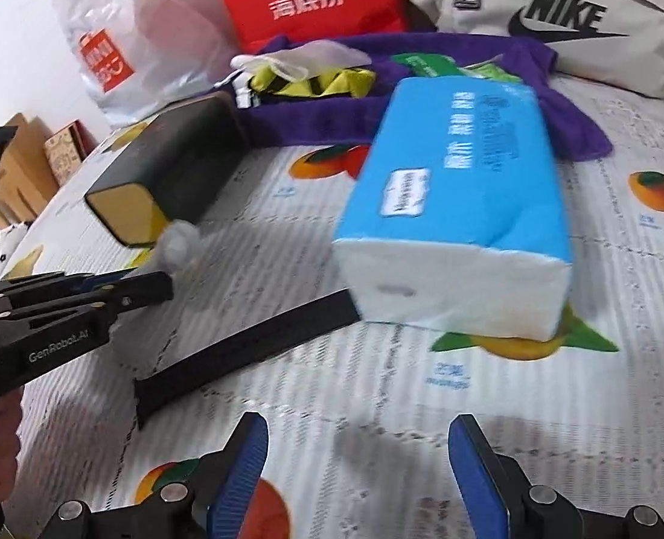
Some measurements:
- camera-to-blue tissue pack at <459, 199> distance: 13 centimeters
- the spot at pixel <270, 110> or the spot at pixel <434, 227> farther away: the spot at pixel <270, 110>
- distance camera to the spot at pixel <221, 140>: 27 centimeters
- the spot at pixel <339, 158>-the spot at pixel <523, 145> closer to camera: the spot at pixel <523, 145>
